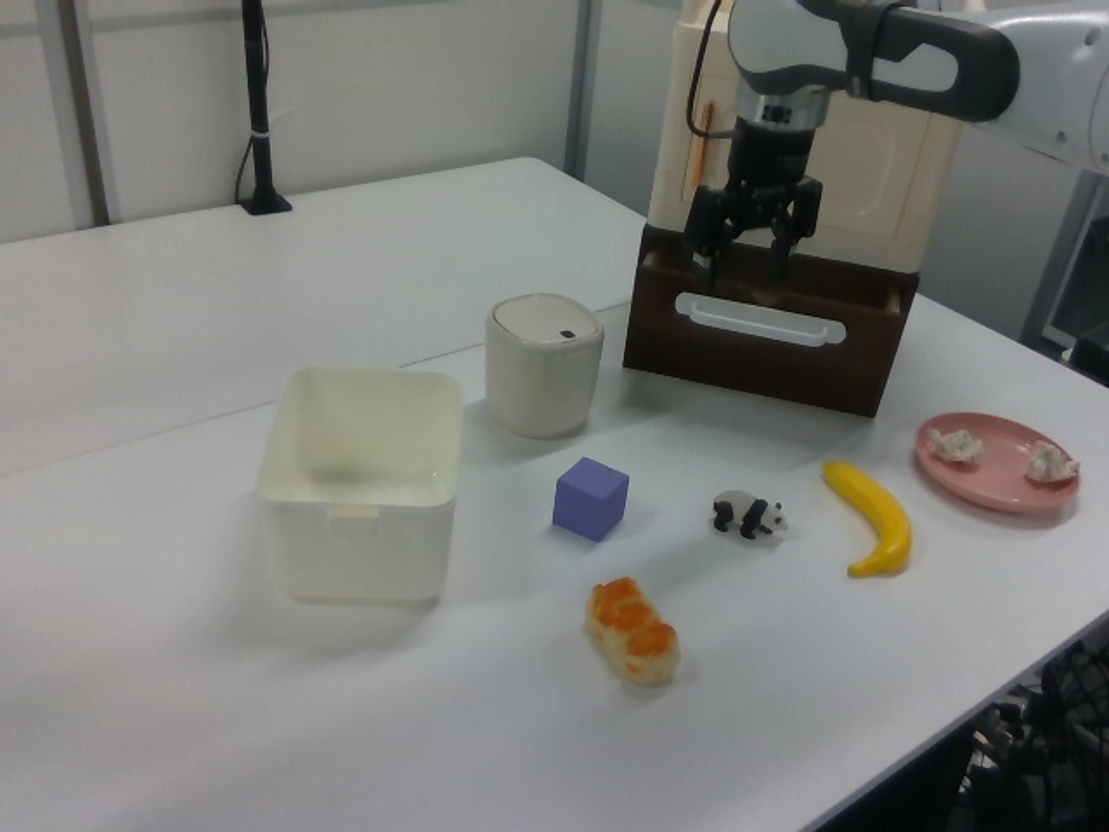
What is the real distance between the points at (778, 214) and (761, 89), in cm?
20.9
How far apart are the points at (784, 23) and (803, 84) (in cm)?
4.7
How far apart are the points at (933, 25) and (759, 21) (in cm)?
14.2
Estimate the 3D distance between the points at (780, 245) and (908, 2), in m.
0.297
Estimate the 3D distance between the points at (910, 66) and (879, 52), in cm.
2.7
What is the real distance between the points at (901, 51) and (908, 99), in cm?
3.3
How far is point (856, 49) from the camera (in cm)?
75.7
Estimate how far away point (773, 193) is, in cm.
103.1
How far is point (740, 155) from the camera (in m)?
0.996
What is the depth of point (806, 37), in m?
0.787
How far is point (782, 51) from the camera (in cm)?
80.4
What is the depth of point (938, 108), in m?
0.723
